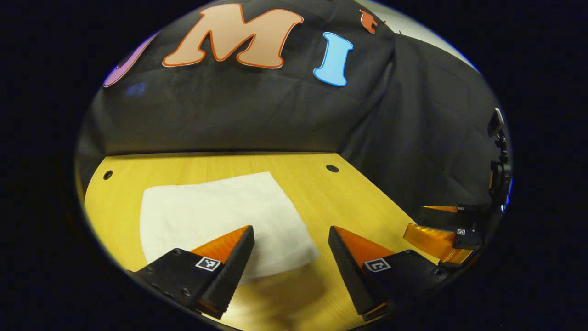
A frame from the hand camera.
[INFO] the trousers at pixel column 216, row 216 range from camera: 10in
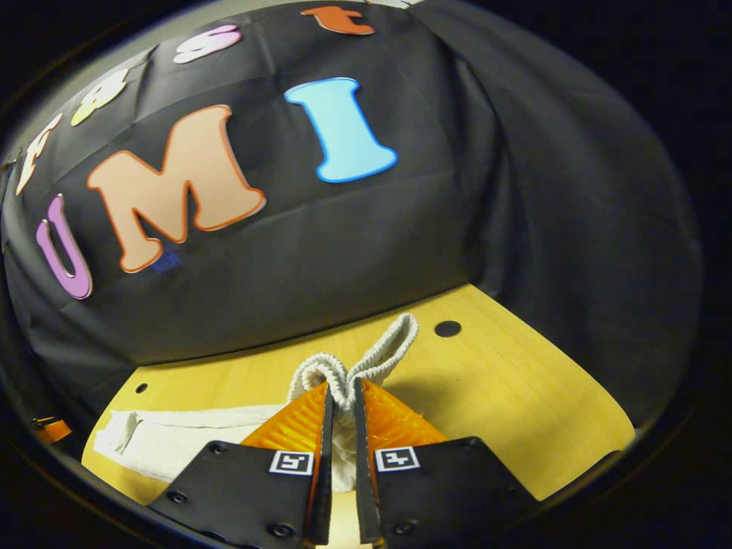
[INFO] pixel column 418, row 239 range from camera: 21in
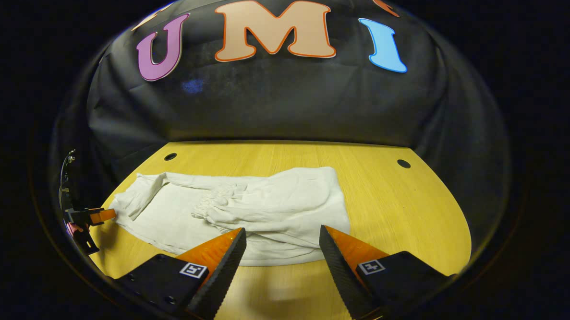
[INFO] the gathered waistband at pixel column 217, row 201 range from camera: 10in
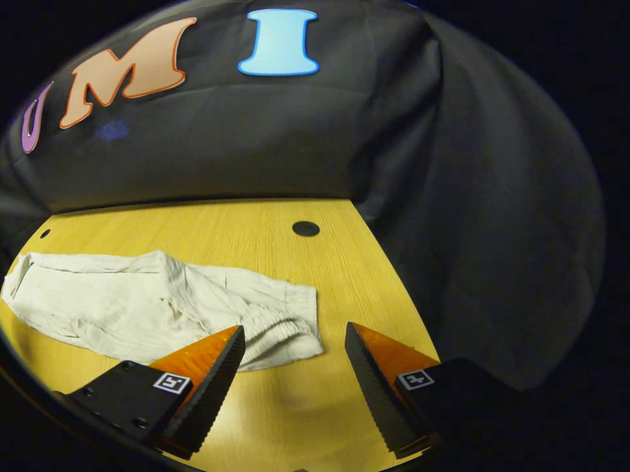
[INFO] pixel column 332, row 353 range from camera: 8in
